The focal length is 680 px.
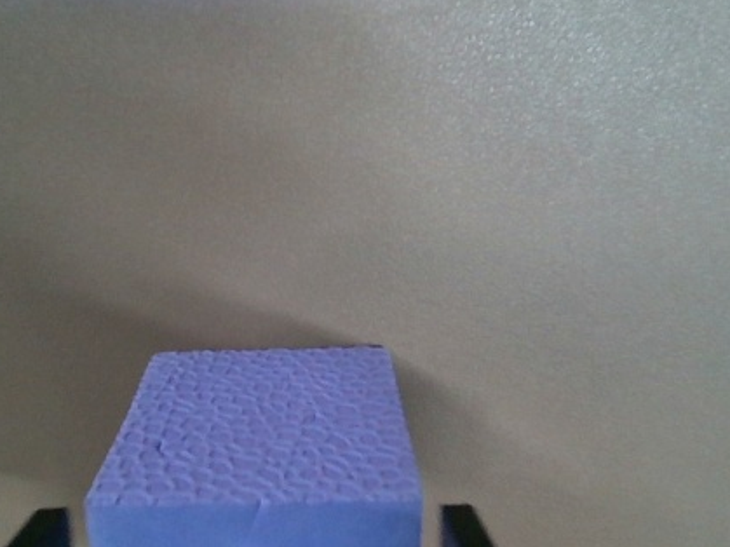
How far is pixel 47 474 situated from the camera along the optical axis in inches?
6.77

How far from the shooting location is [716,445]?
18.5cm

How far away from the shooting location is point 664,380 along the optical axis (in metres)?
0.18

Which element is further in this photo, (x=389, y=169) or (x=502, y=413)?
(x=502, y=413)

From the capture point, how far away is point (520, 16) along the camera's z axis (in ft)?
0.47

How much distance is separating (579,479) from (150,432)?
11.7cm

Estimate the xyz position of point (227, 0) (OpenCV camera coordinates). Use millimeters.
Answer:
(-28, -56, 136)

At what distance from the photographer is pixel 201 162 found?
14.7 cm

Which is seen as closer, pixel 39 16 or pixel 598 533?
pixel 39 16

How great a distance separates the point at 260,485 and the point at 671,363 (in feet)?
0.37

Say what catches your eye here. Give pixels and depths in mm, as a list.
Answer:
- purple block (255,525): 108 mm

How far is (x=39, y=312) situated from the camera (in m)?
0.16

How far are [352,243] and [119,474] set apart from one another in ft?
0.24

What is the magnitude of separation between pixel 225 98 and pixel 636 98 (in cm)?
8.8

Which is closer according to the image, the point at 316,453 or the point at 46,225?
the point at 316,453

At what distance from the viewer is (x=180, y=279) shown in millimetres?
156

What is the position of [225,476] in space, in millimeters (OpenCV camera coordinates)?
(-24, 35, 114)

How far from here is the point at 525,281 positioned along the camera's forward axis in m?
0.16
